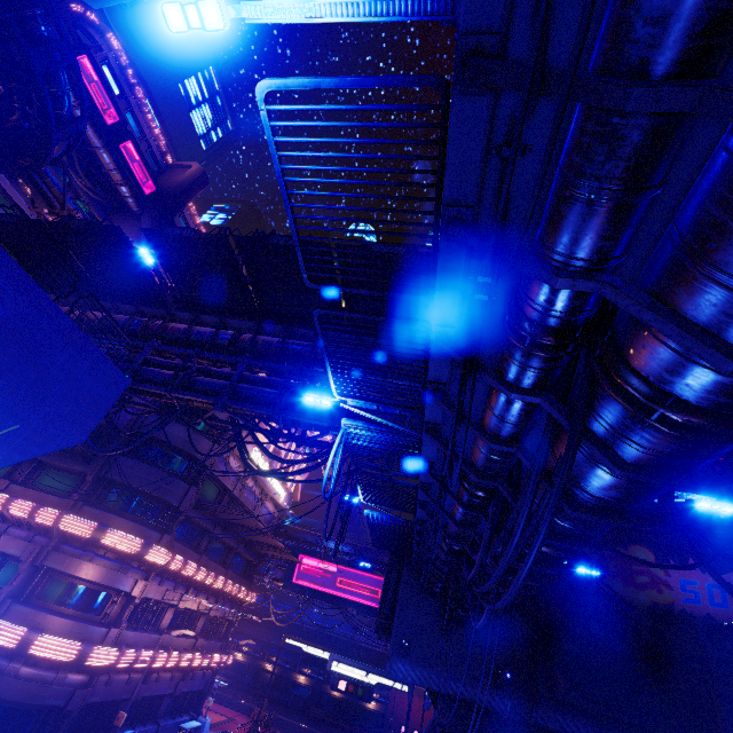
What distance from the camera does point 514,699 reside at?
56.2ft

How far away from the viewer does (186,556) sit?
79.5 feet

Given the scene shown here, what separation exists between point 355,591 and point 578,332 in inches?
1611

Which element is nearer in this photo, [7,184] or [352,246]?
[352,246]

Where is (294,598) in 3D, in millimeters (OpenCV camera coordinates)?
(-13135, 42557, 67250)

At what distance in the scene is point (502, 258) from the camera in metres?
3.96

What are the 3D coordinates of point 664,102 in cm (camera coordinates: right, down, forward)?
(196, -174, 241)

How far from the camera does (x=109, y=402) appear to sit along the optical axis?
13.4m

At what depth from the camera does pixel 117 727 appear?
1911 centimetres

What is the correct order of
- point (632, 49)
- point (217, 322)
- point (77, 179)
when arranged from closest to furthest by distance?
point (632, 49), point (217, 322), point (77, 179)

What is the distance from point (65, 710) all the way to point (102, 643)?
2777 mm

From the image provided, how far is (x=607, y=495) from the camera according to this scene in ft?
16.9

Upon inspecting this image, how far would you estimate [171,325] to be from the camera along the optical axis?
18.3 m

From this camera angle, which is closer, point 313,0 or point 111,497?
point 313,0

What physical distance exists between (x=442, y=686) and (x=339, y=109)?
23.2m

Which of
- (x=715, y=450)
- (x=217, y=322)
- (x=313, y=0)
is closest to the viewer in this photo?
(x=313, y=0)

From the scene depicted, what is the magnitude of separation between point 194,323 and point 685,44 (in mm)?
19012

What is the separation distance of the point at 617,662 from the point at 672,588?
7732 mm

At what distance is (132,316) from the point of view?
736 inches

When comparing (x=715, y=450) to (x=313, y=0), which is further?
(x=715, y=450)

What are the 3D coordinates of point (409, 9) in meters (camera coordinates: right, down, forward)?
(0.38, -3.15, 3.24)

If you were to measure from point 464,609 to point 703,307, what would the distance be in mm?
17119

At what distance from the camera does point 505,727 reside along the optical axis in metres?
18.0
